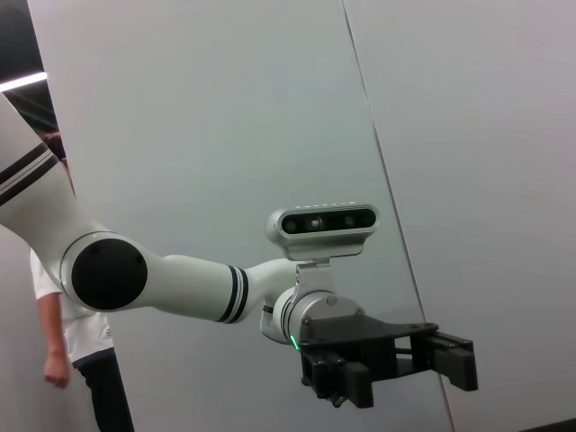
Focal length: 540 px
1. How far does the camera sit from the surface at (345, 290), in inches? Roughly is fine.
27in, roughly.
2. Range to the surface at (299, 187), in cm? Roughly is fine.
About 69cm from the camera.
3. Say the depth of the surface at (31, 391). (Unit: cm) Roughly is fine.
Depth: 199cm.
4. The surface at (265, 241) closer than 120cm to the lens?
yes
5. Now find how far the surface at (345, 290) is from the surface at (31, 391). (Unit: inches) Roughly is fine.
Somewhere around 68in.
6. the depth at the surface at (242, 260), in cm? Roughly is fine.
It's about 69cm away.
